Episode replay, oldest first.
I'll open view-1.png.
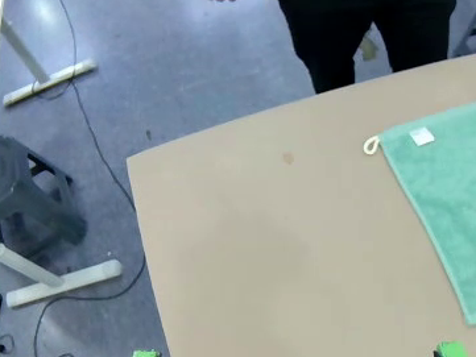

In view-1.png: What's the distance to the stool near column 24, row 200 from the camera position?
1.50 m.
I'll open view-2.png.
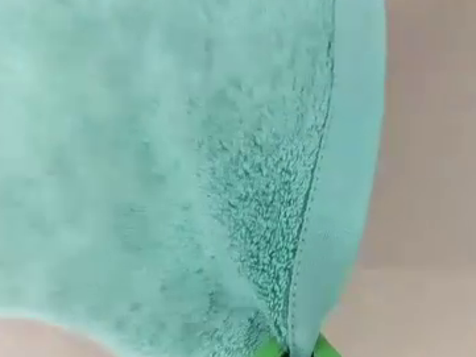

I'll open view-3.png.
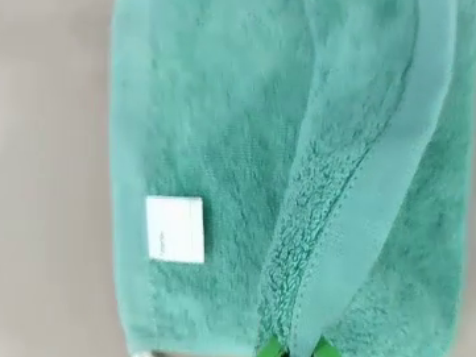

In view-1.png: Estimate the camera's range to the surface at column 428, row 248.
0.66 m.
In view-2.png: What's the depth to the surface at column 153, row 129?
0.23 m.
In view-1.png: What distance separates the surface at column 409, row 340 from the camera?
0.61 m.
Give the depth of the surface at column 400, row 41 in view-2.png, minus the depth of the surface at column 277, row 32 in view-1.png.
-1.84 m.
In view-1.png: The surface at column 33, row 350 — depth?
1.60 m.
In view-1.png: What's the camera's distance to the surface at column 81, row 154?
1.95 m.
